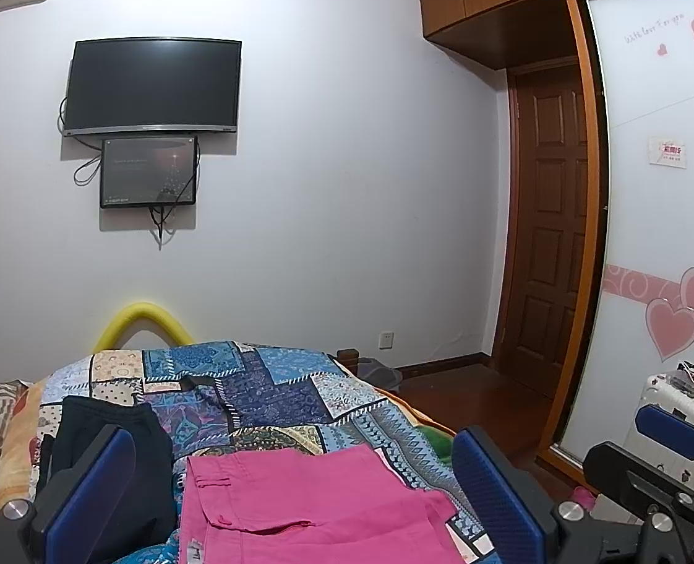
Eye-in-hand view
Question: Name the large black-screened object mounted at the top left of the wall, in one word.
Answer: Television

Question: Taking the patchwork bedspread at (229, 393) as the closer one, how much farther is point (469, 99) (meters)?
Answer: 1.33

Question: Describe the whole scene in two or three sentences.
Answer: This is a bedroom with pale walls, where a bed covered in a colourful patchwork spread has pink pants and a dark garment laid on it. Two dark panels with hanging cables are mounted on the wall, and a curved yellow object shows behind the bed. On the right are a brown wooden door and a white sliding panel decorated with pink hearts, and blue-padded gripper fingers reach in from the bottom edges.

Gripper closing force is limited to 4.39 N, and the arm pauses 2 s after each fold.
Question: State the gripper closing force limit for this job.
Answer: The gripper closing force is limited to 4.39 N.

